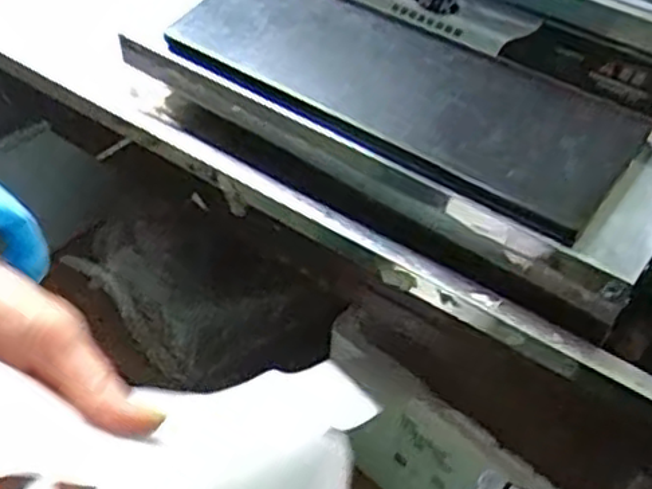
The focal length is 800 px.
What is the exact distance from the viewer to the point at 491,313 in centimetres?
62.0

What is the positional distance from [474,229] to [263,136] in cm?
21.2

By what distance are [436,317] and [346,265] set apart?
0.294 ft

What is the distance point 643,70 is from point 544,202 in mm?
174

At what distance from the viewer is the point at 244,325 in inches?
35.02

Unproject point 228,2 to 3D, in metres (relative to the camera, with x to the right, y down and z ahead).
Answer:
(-0.094, -0.231, 0.777)

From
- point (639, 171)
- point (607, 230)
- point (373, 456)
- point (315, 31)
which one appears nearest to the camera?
point (607, 230)

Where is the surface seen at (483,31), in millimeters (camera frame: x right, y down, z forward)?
(144, -195, 761)

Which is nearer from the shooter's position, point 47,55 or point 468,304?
point 468,304

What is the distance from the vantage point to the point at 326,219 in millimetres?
678

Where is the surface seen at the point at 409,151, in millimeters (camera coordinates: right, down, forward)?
(65, -72, 637)

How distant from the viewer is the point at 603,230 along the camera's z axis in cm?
59.2

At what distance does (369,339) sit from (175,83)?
12.26 inches

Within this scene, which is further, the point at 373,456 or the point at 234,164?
the point at 373,456

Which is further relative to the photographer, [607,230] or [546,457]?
[546,457]

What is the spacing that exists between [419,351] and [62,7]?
2.041 feet

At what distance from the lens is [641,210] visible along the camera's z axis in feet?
2.032

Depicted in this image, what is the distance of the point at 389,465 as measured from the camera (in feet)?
2.779

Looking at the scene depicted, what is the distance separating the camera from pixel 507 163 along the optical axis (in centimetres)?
62.6

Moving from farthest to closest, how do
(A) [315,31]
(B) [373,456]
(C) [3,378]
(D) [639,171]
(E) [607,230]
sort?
(B) [373,456] → (A) [315,31] → (D) [639,171] → (E) [607,230] → (C) [3,378]

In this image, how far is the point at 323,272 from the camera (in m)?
0.717

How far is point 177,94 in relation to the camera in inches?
31.01

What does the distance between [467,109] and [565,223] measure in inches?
5.83
